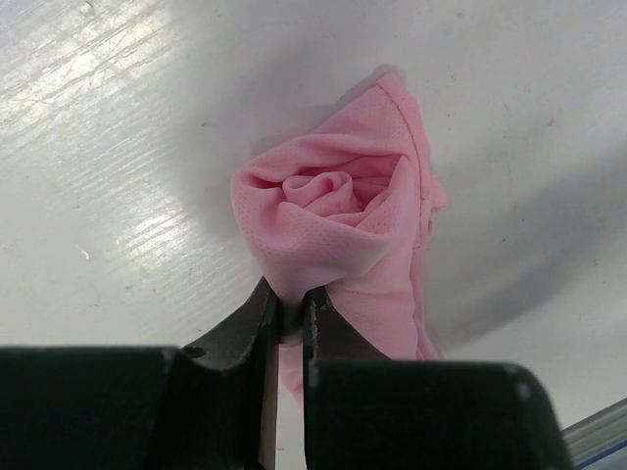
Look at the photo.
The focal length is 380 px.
(1) From the wrist camera, does the pink cloth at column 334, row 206 show up left or right of the gripper?
[1] right
[2] left
Solution: 1
